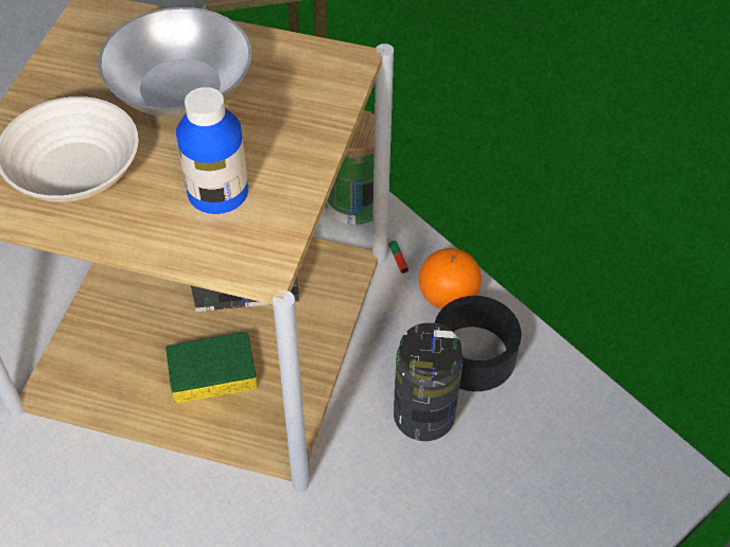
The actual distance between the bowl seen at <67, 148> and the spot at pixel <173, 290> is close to 33 cm.
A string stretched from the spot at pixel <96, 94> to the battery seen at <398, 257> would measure 43 cm.
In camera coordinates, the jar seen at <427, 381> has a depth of 106 cm.
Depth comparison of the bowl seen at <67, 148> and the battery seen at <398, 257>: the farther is the battery.
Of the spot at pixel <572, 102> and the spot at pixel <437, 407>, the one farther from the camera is the spot at pixel <572, 102>.
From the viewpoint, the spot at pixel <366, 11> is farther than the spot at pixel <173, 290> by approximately 166 cm.
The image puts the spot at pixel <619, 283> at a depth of 237 cm.
